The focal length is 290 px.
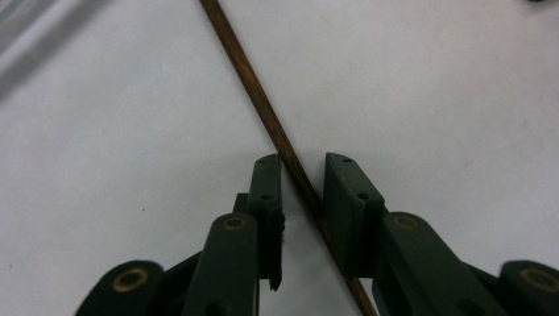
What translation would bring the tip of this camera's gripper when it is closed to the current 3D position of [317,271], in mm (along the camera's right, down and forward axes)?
(5, 38, 0)

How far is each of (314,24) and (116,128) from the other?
8.4 centimetres

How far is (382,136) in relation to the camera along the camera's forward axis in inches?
4.31

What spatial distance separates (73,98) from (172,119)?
1.50 inches

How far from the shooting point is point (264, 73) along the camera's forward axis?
107 mm

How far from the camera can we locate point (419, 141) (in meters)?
0.110

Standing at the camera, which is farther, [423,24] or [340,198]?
[423,24]

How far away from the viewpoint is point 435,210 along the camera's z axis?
112 mm

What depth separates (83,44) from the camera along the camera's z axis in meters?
0.106

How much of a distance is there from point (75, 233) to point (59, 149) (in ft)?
0.110

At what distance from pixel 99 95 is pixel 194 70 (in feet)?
0.122

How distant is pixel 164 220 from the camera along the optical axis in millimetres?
111

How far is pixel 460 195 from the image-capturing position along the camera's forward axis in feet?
0.366

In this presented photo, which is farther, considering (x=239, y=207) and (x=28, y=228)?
(x=28, y=228)

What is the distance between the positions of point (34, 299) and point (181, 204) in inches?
2.78

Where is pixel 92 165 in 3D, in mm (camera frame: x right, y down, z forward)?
(-72, 3, 110)

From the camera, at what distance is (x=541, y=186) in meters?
0.111

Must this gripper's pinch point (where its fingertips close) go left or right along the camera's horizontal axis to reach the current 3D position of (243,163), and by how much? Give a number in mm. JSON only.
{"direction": "left", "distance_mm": 23}

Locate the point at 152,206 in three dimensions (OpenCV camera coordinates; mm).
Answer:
(-49, 19, 111)

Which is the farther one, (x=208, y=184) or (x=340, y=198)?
(x=208, y=184)

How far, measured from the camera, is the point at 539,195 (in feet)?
0.366

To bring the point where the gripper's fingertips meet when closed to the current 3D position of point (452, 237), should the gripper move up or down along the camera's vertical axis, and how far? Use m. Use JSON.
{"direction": "down", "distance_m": 0.024}

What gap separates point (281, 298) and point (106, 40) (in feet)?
0.394

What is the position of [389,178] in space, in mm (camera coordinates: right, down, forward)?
(43, 8, 111)

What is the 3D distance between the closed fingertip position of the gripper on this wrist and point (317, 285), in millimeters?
44
